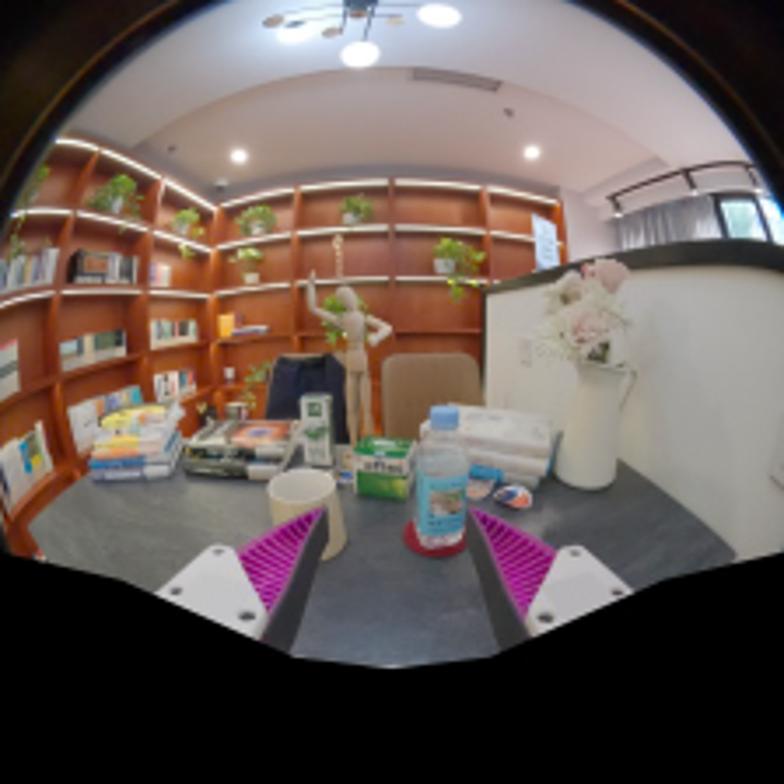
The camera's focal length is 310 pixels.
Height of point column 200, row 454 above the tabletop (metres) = 0.030
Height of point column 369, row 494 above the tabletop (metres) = 0.000
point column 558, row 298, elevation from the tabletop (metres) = 0.311
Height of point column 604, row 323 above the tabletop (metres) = 0.273
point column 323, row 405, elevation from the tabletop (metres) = 0.117
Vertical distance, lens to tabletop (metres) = 0.266
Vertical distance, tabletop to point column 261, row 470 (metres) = 0.020
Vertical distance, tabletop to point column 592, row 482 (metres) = 0.019
